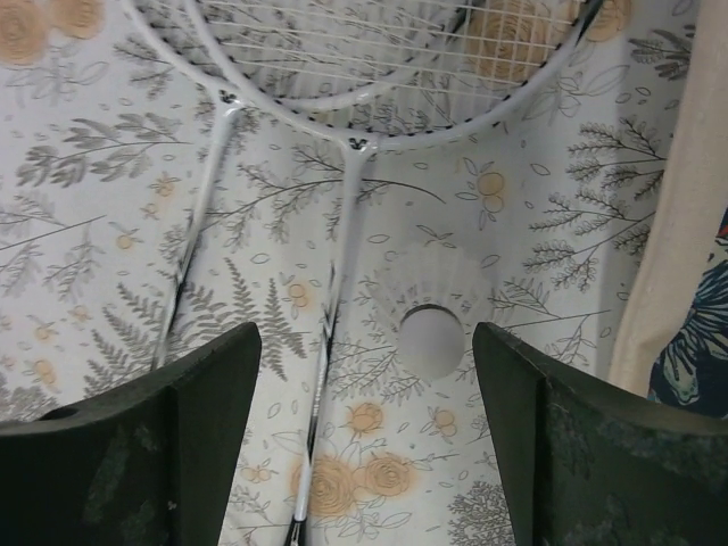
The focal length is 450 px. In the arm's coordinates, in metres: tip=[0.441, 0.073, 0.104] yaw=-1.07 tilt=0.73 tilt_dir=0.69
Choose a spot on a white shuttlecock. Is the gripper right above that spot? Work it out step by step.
White shuttlecock: at (415, 281)
Spot straight below the gripper: (393, 287)
Gap right in the picture ≈ 0.011 m
Gap up in the picture ≈ 0.004 m
Picture right, in the arm's axes = (cos(yaw), sin(yaw)) = (cos(-1.07), sin(-1.07)) = (0.480, -0.877)
Picture up, in the arm's axes = (-sin(yaw), cos(yaw)) = (0.877, 0.480)
Move = gap right * picture right + gap up * picture up = 0.011 * (0.480, -0.877) + 0.004 * (0.877, 0.480) = (0.009, -0.008) m
Goal = tip + move = (0.441, 0.073) + (0.009, -0.008) = (0.450, 0.065) m
Length of the move = sqrt(0.009^2 + (-0.008)^2) = 0.012 m
Lined up (within 0.02 m)? 0.012 < 0.02, so yes
